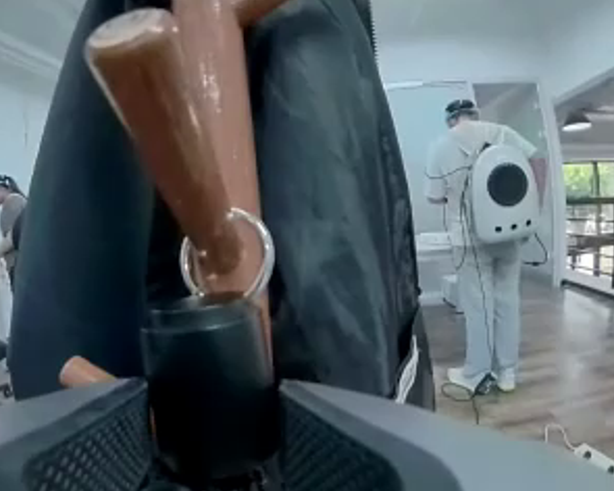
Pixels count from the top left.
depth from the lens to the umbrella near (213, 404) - 8.7 centimetres.
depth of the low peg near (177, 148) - 6.3 centimetres.
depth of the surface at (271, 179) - 13.6 centimetres.
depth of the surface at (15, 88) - 201.6 centimetres.
